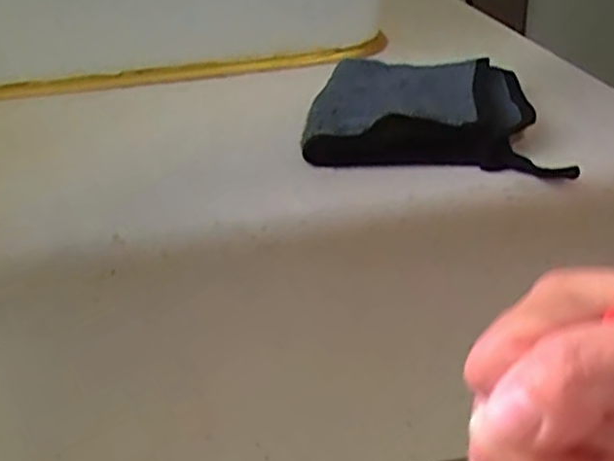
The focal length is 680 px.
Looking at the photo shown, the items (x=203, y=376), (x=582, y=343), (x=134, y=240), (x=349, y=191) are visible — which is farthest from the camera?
(x=203, y=376)

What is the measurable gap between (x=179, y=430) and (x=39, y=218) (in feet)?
0.440

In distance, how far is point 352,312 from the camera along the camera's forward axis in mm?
351

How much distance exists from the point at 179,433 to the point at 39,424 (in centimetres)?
7.1

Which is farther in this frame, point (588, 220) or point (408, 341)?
point (408, 341)

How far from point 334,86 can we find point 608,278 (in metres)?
0.233

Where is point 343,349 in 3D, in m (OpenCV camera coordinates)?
(0.020, 0.064, 0.364)

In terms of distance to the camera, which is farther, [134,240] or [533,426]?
[134,240]

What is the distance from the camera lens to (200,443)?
1.219 feet

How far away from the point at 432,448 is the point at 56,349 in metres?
0.223

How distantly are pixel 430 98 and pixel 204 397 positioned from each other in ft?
0.659

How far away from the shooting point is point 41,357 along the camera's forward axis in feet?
1.029

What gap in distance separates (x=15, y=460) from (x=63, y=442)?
0.028 metres

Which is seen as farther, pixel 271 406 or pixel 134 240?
pixel 271 406

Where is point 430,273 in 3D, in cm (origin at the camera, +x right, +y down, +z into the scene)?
(6.2, 2.2, 34.2)

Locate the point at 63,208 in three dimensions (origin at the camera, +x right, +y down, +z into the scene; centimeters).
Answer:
(-12.5, -1.1, 34.8)

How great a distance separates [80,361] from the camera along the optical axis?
1.051 feet

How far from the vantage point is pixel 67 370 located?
12.71 inches

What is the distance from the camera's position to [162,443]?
36.6 centimetres

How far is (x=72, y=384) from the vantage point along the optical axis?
330mm

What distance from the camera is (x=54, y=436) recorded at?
0.350 m

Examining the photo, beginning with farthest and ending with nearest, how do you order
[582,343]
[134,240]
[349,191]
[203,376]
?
1. [203,376]
2. [349,191]
3. [134,240]
4. [582,343]

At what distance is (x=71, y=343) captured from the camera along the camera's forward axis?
311mm
